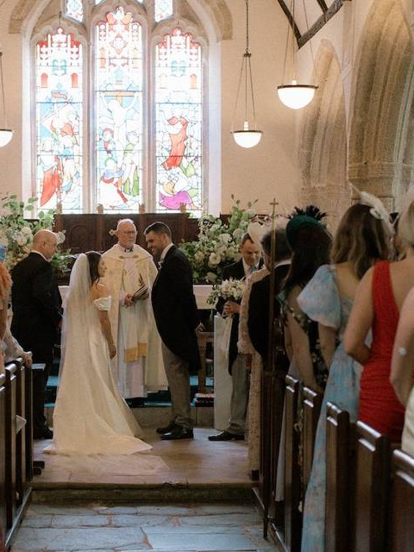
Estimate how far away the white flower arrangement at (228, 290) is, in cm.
669.5
